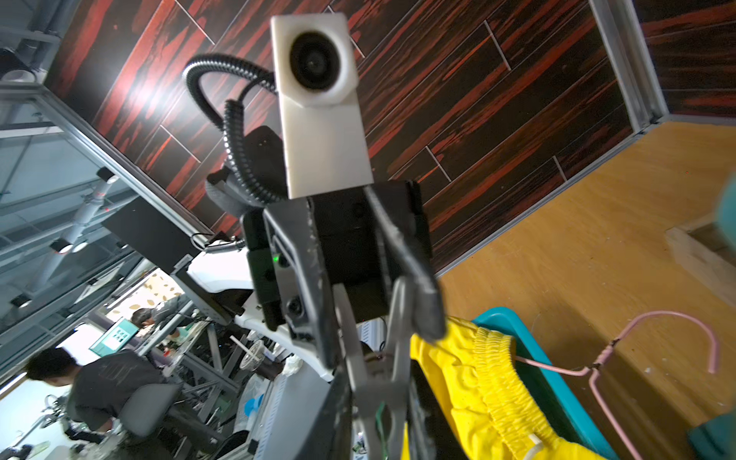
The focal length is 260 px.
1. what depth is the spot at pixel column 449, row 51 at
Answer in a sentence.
The spot at pixel column 449, row 51 appears at a camera distance of 55.1 cm.
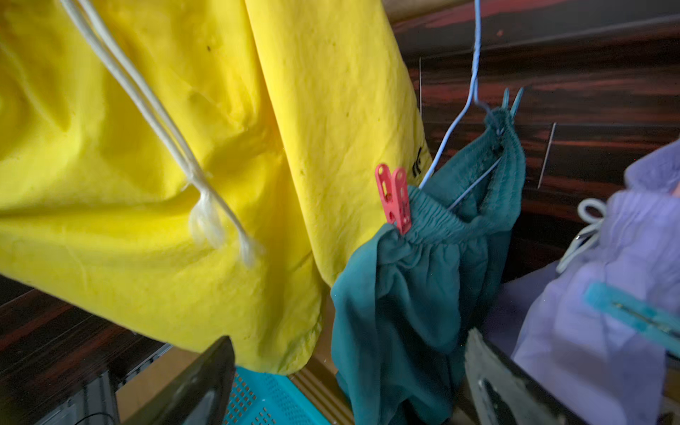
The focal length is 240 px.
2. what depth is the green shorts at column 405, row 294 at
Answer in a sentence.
The green shorts at column 405, row 294 appears at a camera distance of 21.8 cm.
